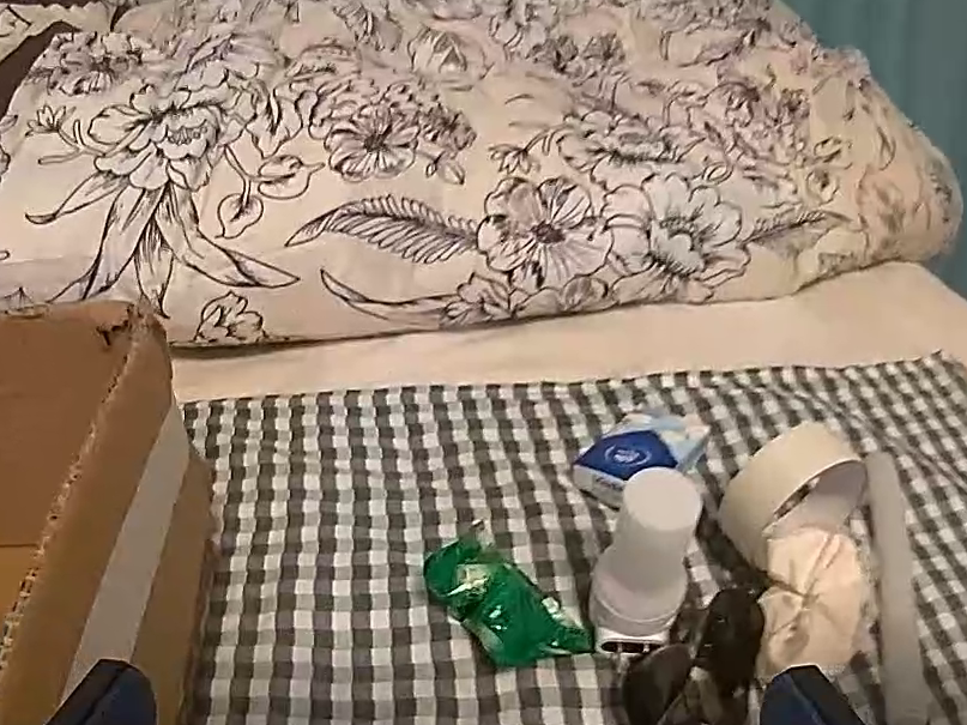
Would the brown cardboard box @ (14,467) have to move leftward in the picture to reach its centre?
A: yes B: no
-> B
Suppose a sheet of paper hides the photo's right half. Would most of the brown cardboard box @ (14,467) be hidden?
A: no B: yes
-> A
